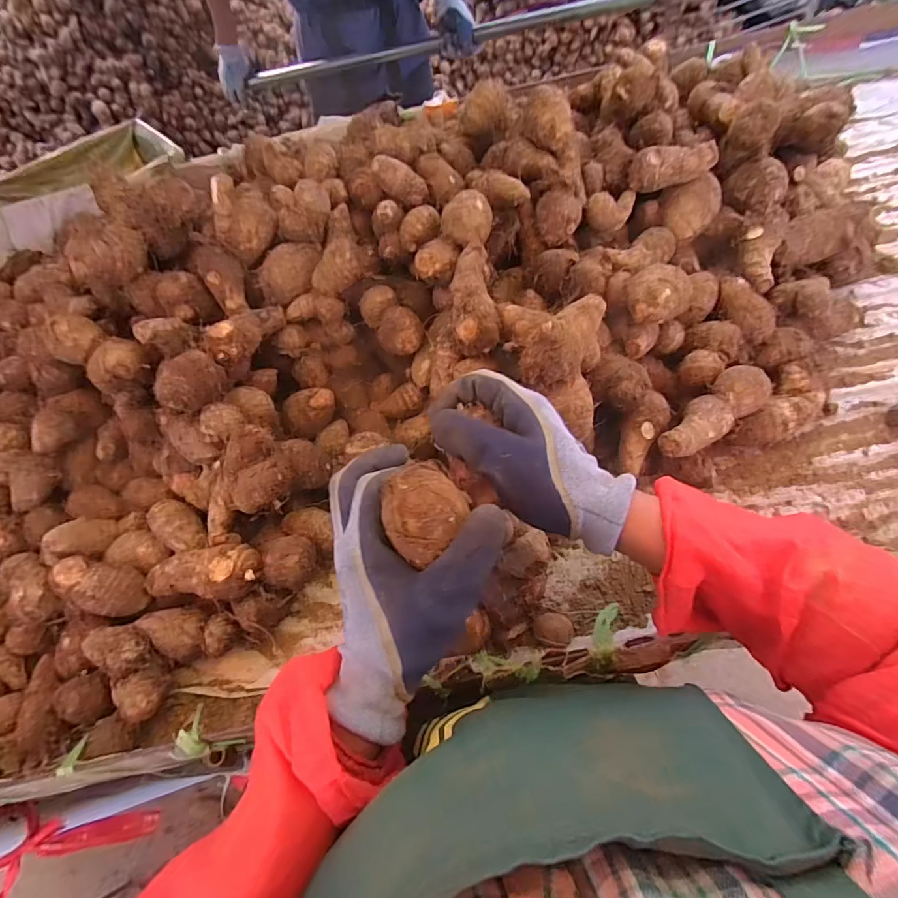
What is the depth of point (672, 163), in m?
0.49
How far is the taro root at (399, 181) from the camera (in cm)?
50.7
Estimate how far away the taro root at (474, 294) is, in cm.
44.9
